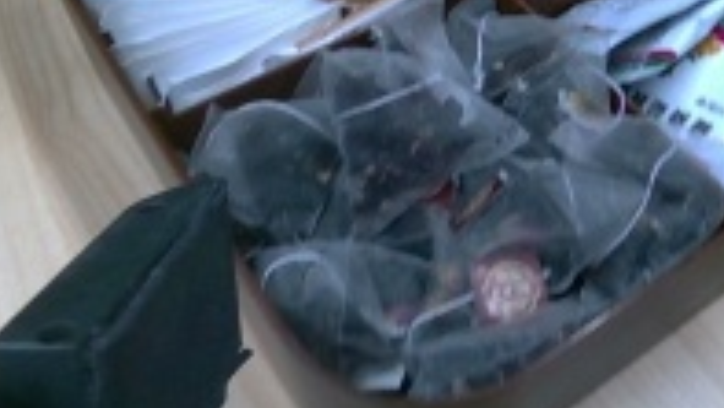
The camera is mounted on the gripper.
Who is nearer to the camera, the point at 619,237 or the point at 192,248?
Answer:
the point at 192,248
If I drew a straight line from the point at 339,189 to the point at 192,248, how long would it be in m?
Answer:
0.155 meters
Give the depth of the point at 229,156 relative to the camera. Report lengths in m.
Answer:
0.236 meters
Depth reading at the point at 464,9 in m?
Answer:
0.269 meters
